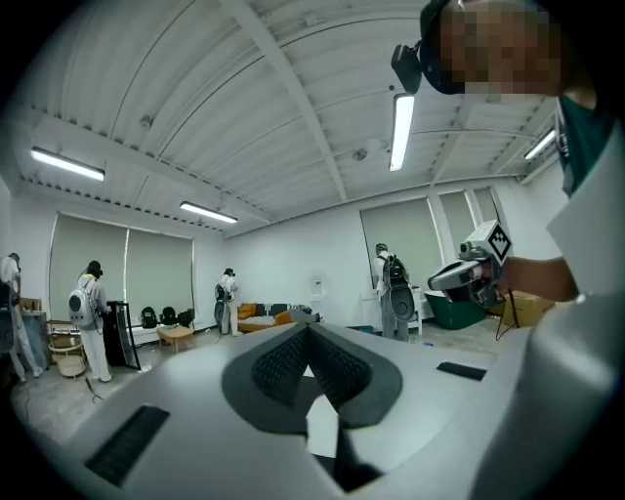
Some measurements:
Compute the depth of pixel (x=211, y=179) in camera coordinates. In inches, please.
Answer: about 79.7 in
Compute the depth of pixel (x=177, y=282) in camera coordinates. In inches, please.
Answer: about 120.0 in
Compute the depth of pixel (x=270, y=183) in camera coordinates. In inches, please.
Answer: about 98.0 in
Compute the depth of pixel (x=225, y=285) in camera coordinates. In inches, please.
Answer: about 126.7 in
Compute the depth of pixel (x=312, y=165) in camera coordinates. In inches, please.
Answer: about 85.6 in
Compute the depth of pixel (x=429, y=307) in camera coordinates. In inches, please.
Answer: about 92.5 in
